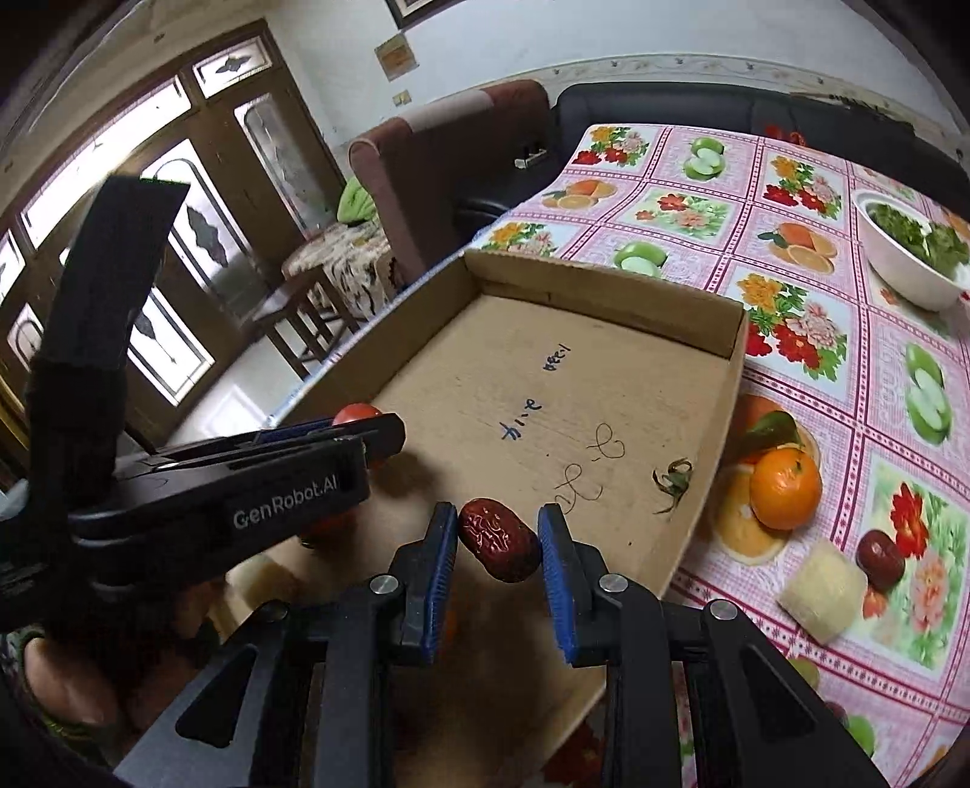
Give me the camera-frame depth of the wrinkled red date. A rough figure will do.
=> 4 inches.
